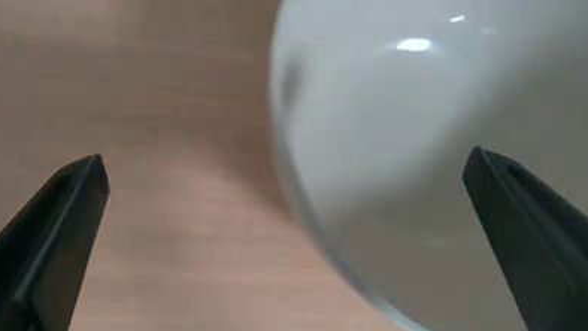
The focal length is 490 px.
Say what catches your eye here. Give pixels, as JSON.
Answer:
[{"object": "deep cream bowl", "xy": [493, 139]}]

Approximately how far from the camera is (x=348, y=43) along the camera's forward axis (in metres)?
0.202

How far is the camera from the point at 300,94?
0.647 ft

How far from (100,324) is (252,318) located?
0.191 ft

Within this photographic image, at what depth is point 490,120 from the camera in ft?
0.694

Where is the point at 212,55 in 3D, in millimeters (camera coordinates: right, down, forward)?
(-34, -45, 201)

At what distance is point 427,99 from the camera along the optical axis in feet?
0.699

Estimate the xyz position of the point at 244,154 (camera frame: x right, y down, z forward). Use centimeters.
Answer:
(-2.1, -0.4, 19.8)

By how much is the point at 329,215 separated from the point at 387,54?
0.072m

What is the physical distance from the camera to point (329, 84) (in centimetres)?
20.3

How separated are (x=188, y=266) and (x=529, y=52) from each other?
15.9cm

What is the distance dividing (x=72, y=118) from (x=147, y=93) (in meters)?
0.030

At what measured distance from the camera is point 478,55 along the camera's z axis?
21.1 centimetres

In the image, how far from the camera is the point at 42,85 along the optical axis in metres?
0.182

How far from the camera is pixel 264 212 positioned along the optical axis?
0.643 ft
